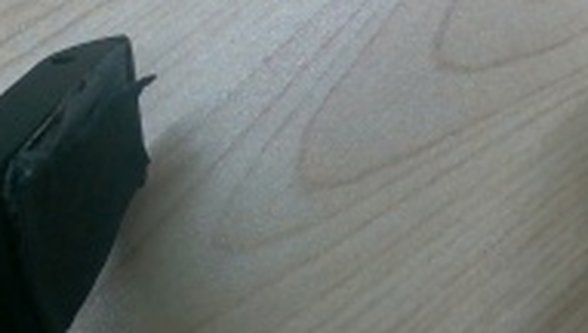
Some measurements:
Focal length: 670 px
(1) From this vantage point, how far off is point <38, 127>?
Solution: 7.3 cm.
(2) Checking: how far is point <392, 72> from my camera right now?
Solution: 11.2 cm.
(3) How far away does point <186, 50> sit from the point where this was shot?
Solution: 11.6 cm.
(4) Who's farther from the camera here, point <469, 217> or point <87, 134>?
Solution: Point <469, 217>.
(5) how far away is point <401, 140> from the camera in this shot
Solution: 10.8 cm.
